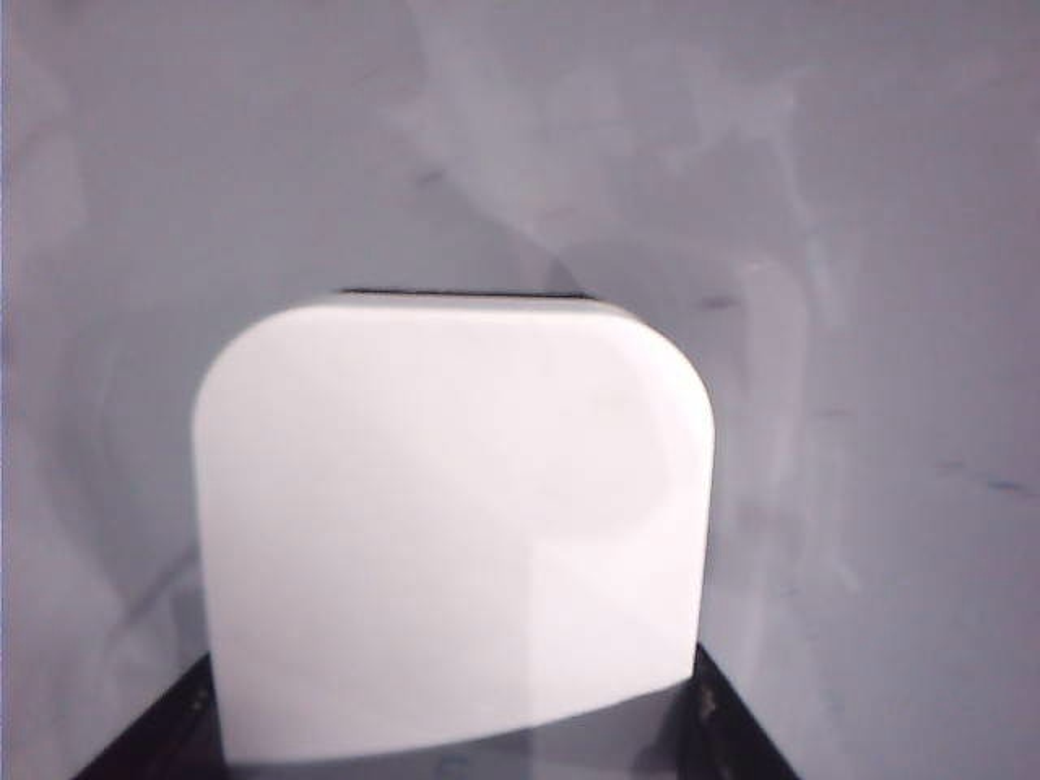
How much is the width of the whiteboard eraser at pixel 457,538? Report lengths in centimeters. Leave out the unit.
6.2
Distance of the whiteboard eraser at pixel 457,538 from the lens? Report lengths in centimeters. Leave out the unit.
9.0
